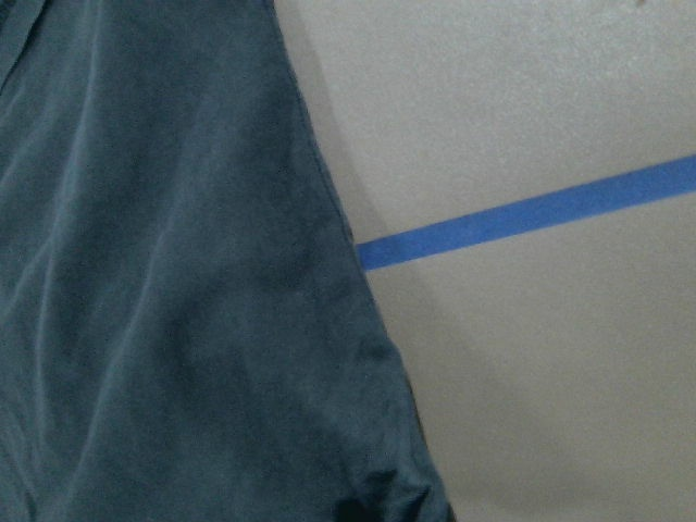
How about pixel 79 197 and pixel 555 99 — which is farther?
pixel 79 197

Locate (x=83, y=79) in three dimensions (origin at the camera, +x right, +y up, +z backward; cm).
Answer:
(-11.4, 7.7, -21.6)

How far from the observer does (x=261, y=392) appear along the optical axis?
0.593 feet

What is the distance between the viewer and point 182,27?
19.6 cm

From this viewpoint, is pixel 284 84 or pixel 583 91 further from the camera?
pixel 284 84

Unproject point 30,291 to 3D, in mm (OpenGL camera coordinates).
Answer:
(-146, -15, -230)

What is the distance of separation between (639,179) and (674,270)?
0.091 ft

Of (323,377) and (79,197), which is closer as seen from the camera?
(323,377)

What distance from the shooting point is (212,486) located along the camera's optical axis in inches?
7.47

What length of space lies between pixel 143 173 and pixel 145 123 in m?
0.020

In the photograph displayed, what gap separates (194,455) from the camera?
192 millimetres

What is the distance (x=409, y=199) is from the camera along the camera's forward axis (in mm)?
171

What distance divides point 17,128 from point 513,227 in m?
0.225

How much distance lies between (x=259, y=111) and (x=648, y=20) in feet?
0.414

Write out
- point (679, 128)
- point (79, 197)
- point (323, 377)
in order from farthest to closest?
point (79, 197) → point (323, 377) → point (679, 128)

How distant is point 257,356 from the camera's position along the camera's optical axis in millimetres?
180

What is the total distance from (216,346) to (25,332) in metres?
0.111

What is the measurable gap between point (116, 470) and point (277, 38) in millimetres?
179

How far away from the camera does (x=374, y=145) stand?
0.175 m

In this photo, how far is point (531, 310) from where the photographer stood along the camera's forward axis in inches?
6.16

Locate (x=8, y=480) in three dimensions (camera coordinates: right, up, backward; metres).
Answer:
(-0.165, -0.107, -0.242)

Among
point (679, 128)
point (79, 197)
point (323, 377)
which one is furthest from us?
point (79, 197)

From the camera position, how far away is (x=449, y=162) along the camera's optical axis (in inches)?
6.54
